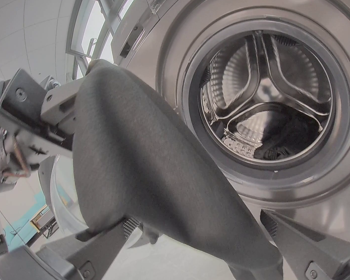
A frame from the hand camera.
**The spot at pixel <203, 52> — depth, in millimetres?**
192 millimetres

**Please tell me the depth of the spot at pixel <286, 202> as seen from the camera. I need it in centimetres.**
21.1 centimetres

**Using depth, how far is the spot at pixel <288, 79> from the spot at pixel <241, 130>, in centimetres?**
28.1 centimetres

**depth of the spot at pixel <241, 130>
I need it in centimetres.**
52.0 centimetres

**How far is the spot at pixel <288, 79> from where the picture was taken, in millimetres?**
298 millimetres

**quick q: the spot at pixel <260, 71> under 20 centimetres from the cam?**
no

